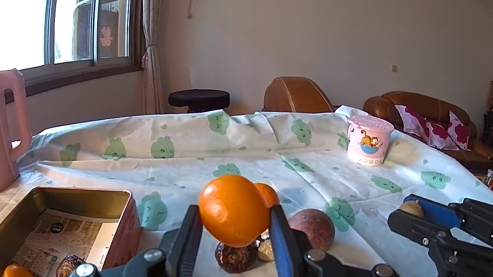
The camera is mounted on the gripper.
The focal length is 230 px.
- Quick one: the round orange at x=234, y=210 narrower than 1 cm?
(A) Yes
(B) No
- (B) No
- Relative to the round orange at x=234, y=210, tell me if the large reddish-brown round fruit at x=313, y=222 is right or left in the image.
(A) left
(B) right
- (B) right
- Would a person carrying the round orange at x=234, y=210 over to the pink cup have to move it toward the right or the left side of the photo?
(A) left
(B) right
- (B) right
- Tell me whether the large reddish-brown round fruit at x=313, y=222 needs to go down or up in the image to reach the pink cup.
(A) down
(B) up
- (B) up
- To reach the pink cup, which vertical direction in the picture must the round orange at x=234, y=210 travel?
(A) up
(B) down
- (A) up
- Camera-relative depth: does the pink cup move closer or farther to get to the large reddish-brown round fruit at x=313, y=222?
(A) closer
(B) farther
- (A) closer
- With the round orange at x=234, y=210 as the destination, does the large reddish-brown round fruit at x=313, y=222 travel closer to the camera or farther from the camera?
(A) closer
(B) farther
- (A) closer
